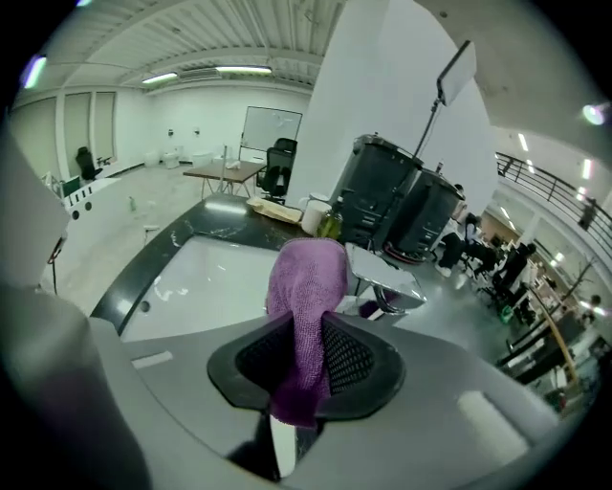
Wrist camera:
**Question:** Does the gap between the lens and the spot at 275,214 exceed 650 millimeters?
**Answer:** No

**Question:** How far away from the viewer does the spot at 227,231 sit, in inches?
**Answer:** Approximately 14.4 inches

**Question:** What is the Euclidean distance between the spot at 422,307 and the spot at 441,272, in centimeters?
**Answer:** Approximately 101.8 centimeters

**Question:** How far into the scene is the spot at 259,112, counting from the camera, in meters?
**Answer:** Approximately 2.257 meters

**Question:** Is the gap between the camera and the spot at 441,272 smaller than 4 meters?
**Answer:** Yes

